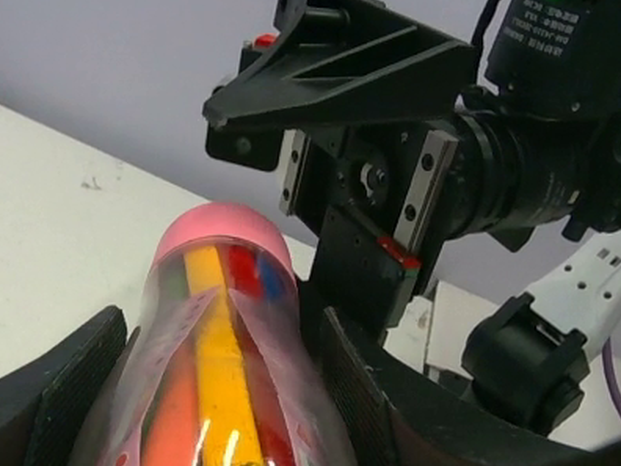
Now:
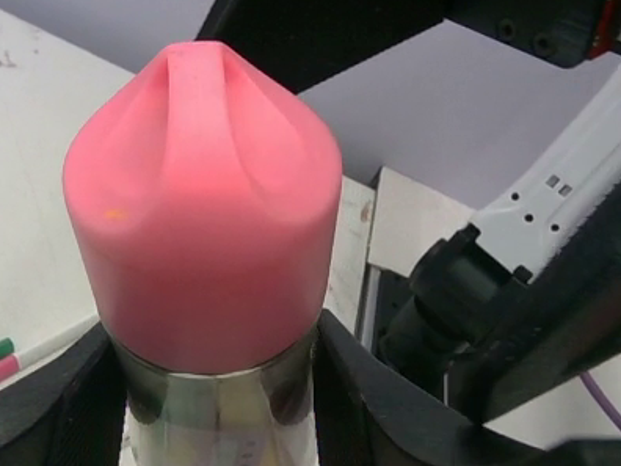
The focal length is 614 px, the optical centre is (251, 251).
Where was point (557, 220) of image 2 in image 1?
[609, 288]
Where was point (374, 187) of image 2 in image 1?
[431, 299]
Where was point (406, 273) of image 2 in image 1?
[467, 375]
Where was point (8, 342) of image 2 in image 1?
hidden
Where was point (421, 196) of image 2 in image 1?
[479, 307]
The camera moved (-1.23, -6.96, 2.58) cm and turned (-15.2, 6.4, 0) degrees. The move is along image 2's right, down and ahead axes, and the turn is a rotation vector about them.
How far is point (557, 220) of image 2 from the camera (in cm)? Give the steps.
Match in image 1: (609, 288)
Lens distortion: small
With the camera's turn undone = (609, 288) rotated by (15.2, -6.4, 0) degrees = (528, 126)
Parallax in y = 126 - 220 = -94 px
Pixels from centre = 126 - 251 = -125 px
Depth = (focal length * move down - pixels from centre * move ahead) / parallax = (614 * (-6.96) - (-125) * 2.58) / (-94) = (-4273.44 - (-322.5)) / (-94) = -3950.94 / (-94) = 42.0 cm
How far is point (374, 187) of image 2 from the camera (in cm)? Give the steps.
Match in image 1: (431, 299)
Lens distortion: small
With the camera's turn undone = (431, 299) rotated by (15.2, -6.4, 0) degrees = (360, 135)
Parallax in y = 135 - 187 = -52 px
Pixels from centre = 135 - 251 = -116 px
Depth = (focal length * move down - pixels from centre * move ahead) / parallax = (614 * (-6.96) - (-116) * 2.58) / (-52) = (-4273.44 - (-299.28)) / (-52) = -3974.16 / (-52) = 76.4 cm
